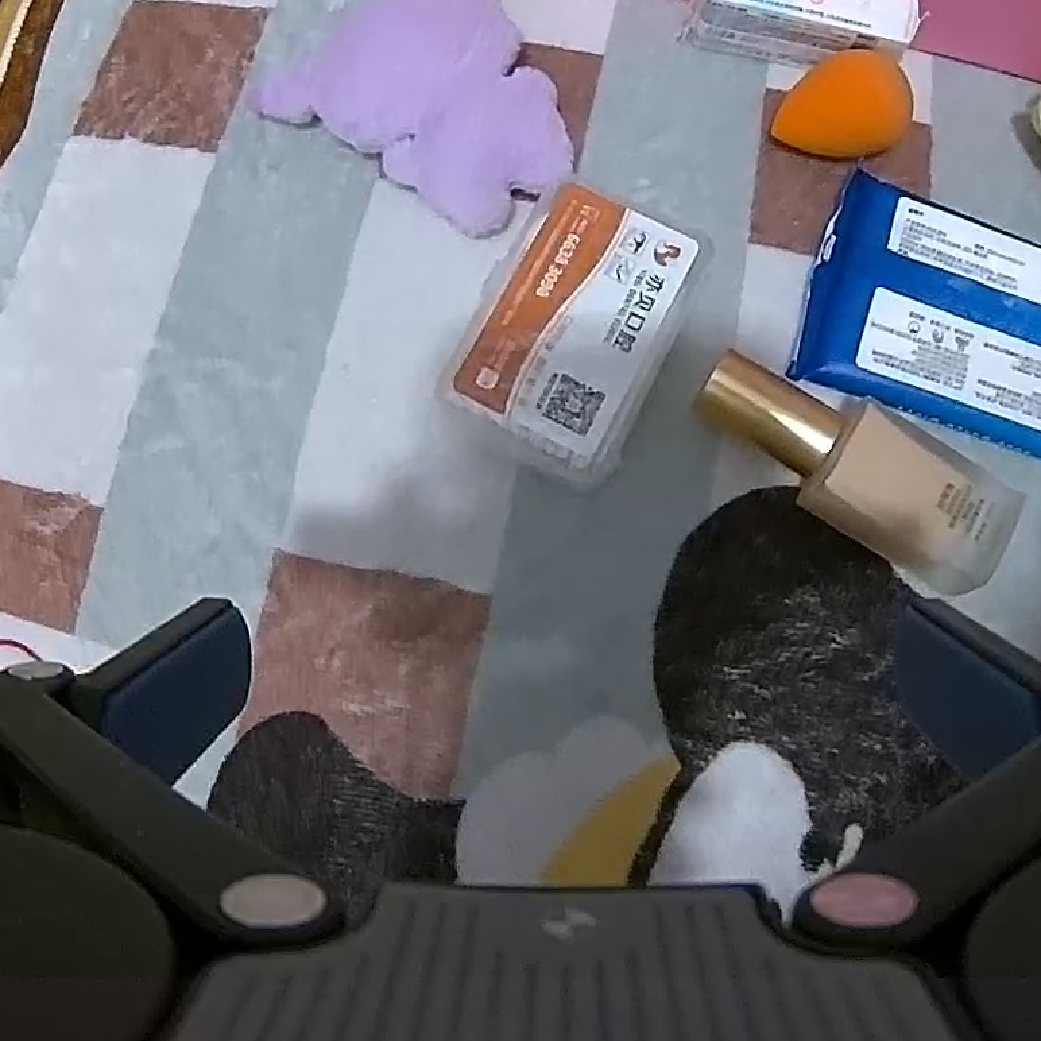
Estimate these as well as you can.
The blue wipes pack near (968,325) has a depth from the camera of 32.7 cm.
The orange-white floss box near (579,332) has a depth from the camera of 30.3 cm.
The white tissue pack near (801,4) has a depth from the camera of 33.4 cm.
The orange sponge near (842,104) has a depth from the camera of 33.6 cm.
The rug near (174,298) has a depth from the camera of 33.5 cm.
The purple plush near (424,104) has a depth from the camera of 32.6 cm.
